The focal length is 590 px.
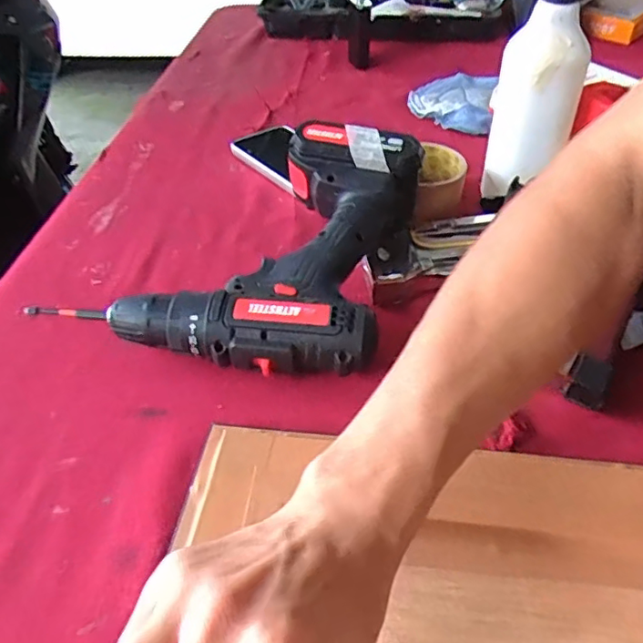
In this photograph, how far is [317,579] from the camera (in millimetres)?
207

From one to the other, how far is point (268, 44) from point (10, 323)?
61.7 centimetres

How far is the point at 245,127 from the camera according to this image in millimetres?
688

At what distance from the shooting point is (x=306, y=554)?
0.704 ft

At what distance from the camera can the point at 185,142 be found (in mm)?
662

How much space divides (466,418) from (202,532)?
0.15 metres

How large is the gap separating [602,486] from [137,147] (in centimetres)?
57.6

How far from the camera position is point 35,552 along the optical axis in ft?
1.04

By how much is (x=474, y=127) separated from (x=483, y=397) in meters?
0.51

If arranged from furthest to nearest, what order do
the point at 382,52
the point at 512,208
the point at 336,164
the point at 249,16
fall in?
the point at 249,16 → the point at 382,52 → the point at 336,164 → the point at 512,208

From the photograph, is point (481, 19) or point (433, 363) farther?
point (481, 19)

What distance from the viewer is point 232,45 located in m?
0.89

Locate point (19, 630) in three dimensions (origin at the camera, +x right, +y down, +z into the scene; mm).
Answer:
(-148, 152, 289)

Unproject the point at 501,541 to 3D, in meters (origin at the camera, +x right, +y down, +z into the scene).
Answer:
(0.091, 0.111, 0.298)

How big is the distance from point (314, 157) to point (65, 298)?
0.23 meters

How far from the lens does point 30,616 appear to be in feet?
0.96

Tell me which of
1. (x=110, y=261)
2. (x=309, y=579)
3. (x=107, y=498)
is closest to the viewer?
(x=309, y=579)

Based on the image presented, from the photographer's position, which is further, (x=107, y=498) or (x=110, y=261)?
(x=110, y=261)

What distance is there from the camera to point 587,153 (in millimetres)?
280

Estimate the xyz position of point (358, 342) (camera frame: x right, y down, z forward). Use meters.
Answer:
(0.024, 0.014, 0.380)

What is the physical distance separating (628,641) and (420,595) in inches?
3.71

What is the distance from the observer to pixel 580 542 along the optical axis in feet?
0.97

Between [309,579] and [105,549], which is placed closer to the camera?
[309,579]
